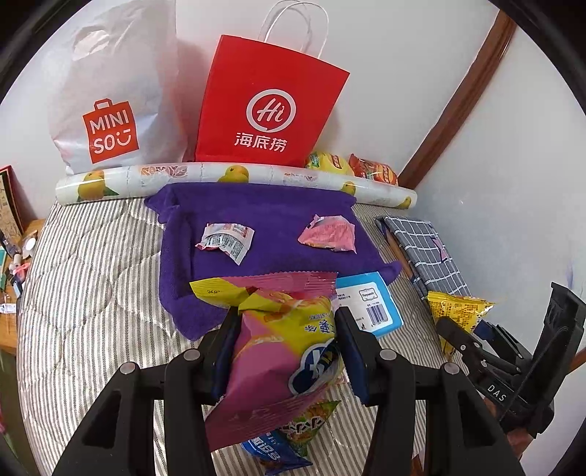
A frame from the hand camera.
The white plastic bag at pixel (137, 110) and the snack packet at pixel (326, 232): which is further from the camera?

snack packet

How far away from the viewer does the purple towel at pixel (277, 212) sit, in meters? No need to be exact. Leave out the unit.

0.40

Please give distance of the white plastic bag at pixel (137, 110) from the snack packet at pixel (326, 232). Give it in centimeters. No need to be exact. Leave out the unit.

35

